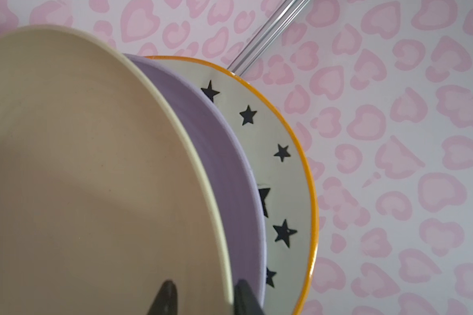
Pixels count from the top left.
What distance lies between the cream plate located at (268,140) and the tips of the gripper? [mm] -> About 107 millimeters
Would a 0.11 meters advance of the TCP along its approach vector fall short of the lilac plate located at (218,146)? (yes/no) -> No
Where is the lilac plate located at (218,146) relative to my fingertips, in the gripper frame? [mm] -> 8 millimeters to the right / 29 millimeters up / 52 millimeters forward
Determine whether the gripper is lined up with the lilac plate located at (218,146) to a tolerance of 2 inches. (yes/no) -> Yes
